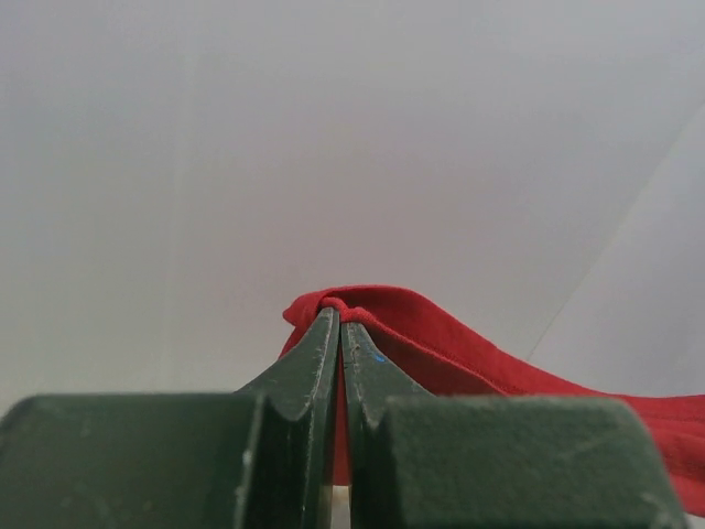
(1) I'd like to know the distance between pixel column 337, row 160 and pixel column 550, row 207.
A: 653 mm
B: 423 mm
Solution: B: 423 mm
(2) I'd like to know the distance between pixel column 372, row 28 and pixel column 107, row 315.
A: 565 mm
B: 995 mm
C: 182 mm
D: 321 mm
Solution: A: 565 mm
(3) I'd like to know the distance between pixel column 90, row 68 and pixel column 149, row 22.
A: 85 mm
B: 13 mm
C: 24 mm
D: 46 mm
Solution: A: 85 mm
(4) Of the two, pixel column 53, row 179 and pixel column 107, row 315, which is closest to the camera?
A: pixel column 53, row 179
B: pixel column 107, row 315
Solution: A: pixel column 53, row 179
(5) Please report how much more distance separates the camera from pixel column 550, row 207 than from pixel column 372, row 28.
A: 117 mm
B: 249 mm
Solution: B: 249 mm
